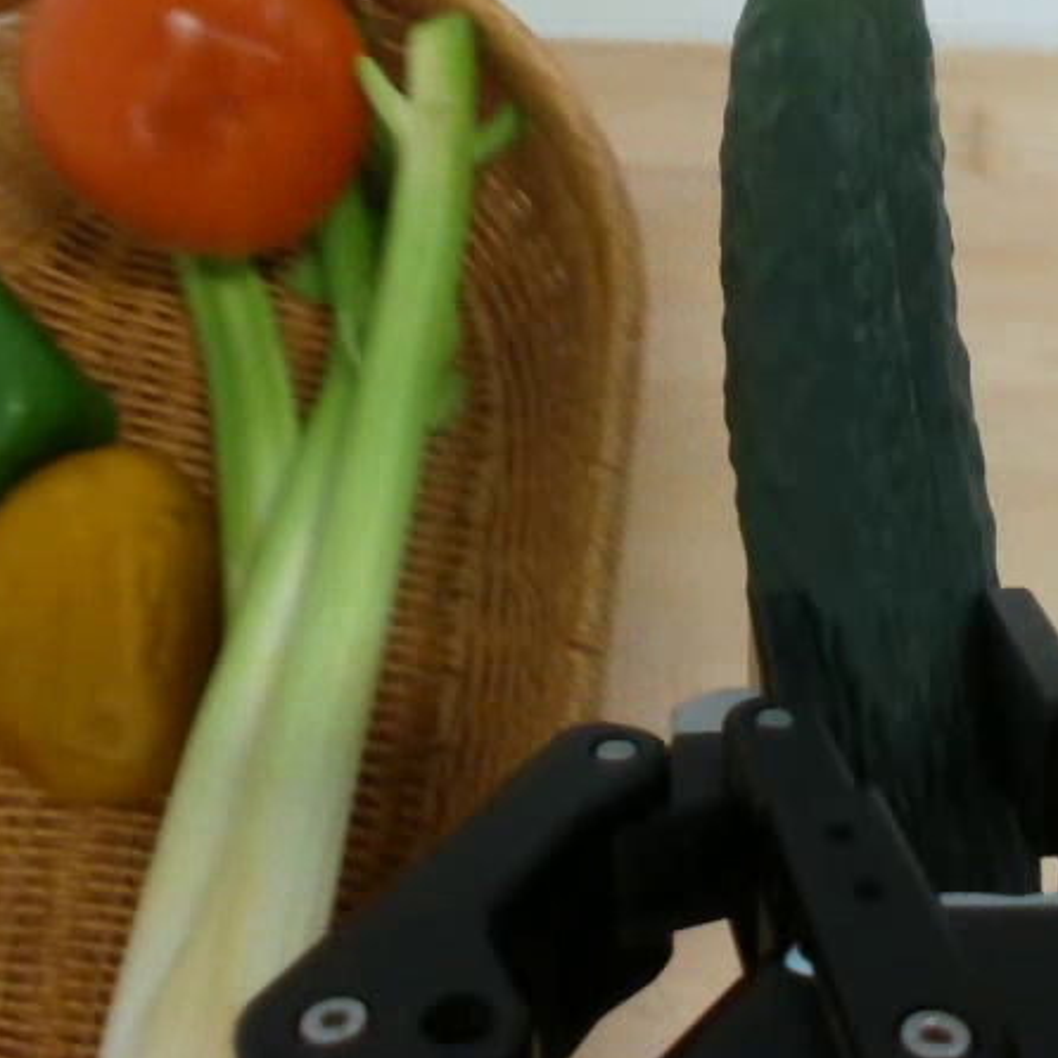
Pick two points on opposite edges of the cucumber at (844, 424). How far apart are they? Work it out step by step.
Actual size ≈ 3.4 cm
Edge pixels: (731, 439), (973, 408)
Apparent size = √((973 − 731)² + (439 − 408)²) = 244 px
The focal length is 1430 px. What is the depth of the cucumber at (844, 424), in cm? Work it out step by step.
Distance = focal length × actual size ÷ apparent size = 1430 × 3.4 ÷ 244 = 19.9 cm
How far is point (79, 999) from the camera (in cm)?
37.9
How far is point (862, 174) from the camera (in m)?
0.201
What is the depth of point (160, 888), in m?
0.339
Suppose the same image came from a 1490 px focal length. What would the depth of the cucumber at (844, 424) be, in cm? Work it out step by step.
Distance = focal length × actual size ÷ apparent size = 1490 × 3.4 ÷ 244 = 20.8 cm
